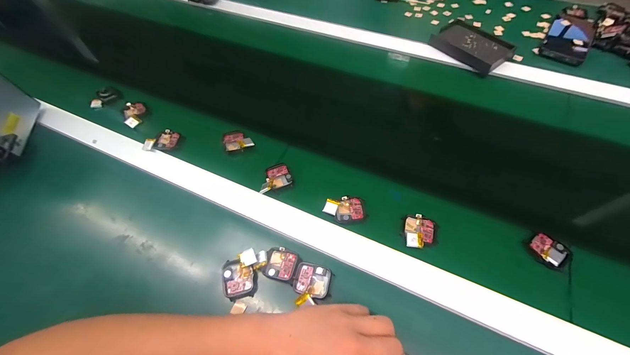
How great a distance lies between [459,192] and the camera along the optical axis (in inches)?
39.65

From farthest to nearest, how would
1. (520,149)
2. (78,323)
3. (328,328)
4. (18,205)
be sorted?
(520,149) → (18,205) → (78,323) → (328,328)

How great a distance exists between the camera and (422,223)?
0.359m

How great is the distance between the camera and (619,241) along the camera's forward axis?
65.5 cm

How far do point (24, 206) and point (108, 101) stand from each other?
0.806 feet

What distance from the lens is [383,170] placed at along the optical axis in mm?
1096

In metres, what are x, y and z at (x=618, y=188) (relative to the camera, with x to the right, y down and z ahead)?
(0.814, 0.030, 0.717)

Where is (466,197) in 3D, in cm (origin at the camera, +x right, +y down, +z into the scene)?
(56.0, 7.4, 99.2)

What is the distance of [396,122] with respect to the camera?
106.5 cm

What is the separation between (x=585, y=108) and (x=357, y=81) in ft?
2.201

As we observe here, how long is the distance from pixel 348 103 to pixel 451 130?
401 mm

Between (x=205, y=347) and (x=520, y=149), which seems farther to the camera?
(x=520, y=149)

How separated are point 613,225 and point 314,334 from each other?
861mm

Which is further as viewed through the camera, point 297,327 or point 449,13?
point 449,13

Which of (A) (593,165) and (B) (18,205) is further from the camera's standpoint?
(A) (593,165)

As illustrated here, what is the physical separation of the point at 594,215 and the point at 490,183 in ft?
0.909

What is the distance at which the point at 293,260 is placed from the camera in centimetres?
33.3

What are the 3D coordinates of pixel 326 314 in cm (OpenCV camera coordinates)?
(1.1, 13.2, 25.9)

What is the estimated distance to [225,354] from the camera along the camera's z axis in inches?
9.61

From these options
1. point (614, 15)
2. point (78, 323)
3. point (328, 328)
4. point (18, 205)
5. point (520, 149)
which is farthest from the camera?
point (520, 149)

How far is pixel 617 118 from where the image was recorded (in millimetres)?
718

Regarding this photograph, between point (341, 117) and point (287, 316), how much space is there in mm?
855

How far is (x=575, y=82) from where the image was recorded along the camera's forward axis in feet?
1.636
